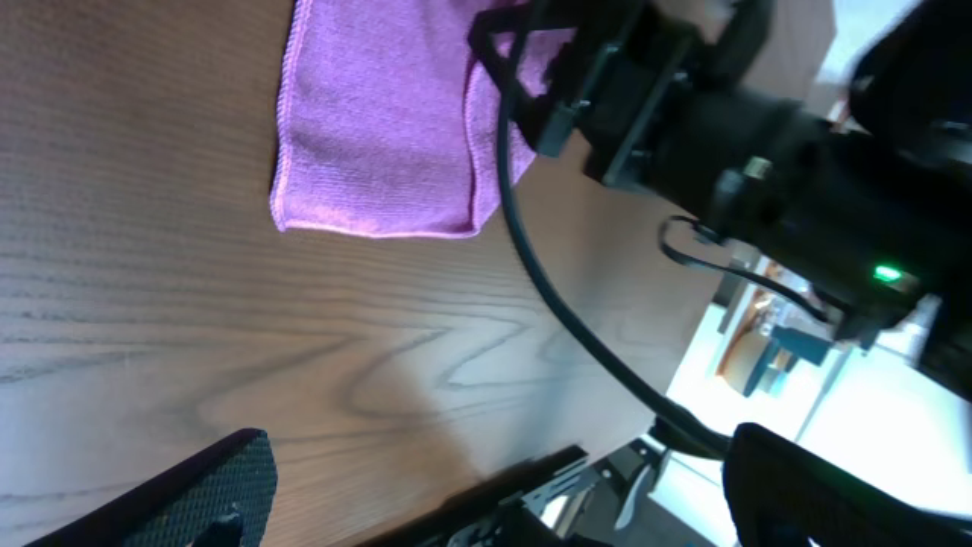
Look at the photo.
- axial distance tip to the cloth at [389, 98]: 0.199m
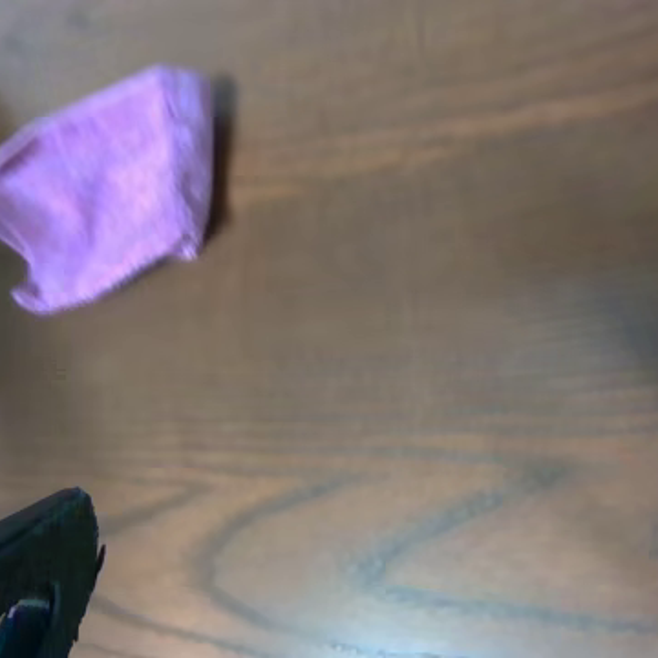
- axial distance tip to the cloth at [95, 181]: 0.324m
